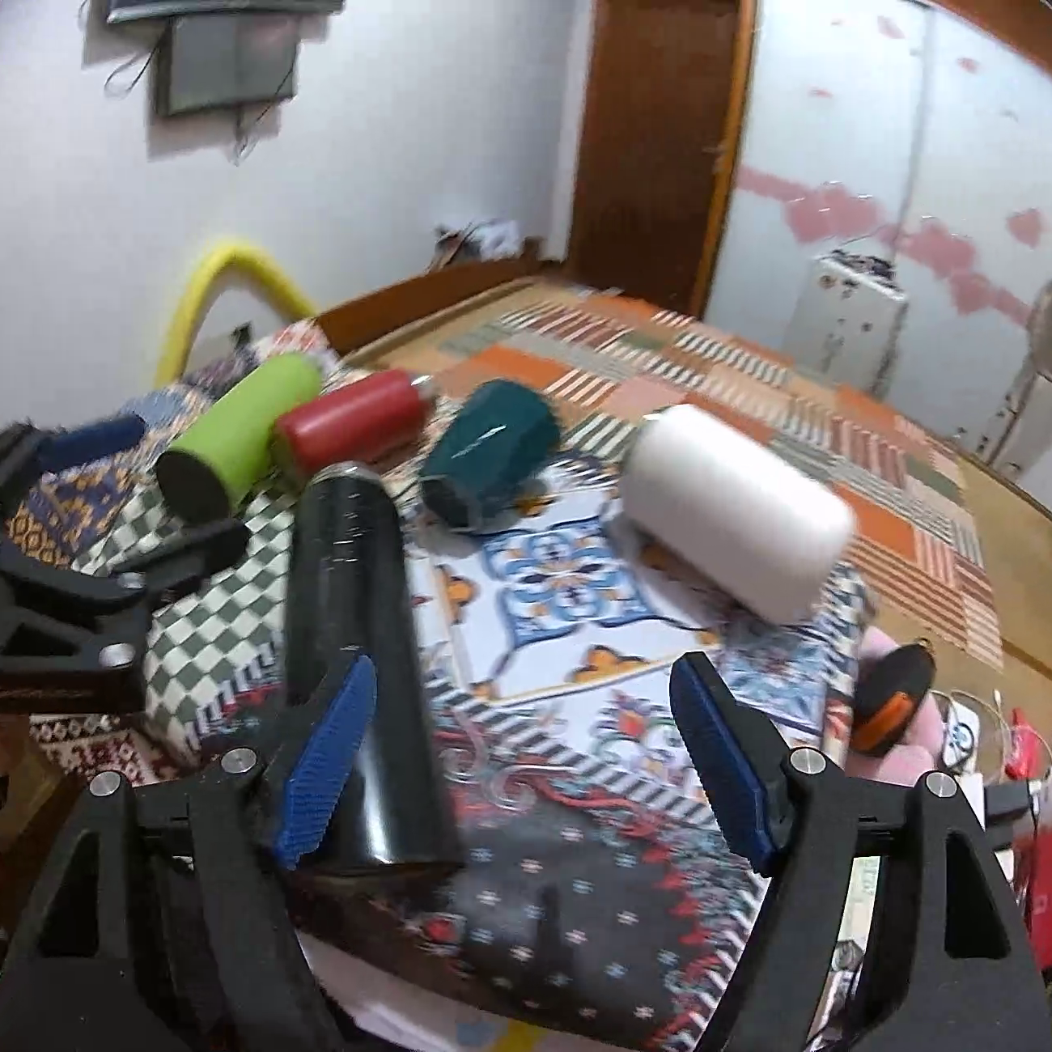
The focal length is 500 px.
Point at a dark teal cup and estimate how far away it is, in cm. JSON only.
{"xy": [486, 462], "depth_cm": 28.4}
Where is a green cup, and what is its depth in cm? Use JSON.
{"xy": [235, 438], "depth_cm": 28.5}
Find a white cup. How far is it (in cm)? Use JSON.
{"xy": [737, 519], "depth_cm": 24.6}
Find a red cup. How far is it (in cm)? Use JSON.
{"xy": [349, 422], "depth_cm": 31.1}
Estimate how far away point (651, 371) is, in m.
0.941
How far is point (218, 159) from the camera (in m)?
0.835
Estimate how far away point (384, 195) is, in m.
1.420
